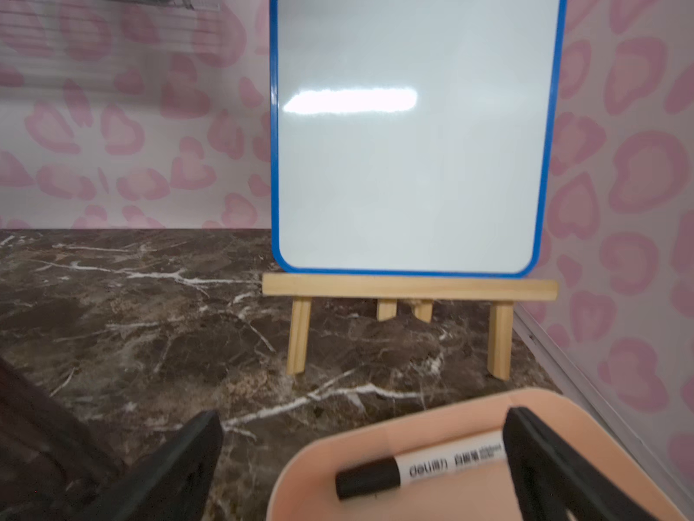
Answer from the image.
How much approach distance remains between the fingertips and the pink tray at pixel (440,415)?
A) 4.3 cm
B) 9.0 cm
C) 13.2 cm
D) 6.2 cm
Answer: D) 6.2 cm
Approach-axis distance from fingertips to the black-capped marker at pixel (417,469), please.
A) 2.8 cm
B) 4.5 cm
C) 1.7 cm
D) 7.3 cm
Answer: B) 4.5 cm
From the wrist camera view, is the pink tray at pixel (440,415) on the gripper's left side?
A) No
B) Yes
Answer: A) No
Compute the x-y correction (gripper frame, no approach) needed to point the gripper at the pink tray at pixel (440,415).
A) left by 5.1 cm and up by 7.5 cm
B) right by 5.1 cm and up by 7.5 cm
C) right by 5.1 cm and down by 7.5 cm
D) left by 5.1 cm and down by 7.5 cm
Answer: C) right by 5.1 cm and down by 7.5 cm
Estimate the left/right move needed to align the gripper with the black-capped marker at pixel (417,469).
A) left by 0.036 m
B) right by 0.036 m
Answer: B) right by 0.036 m
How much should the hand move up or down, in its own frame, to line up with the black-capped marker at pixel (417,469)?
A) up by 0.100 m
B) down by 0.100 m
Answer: B) down by 0.100 m
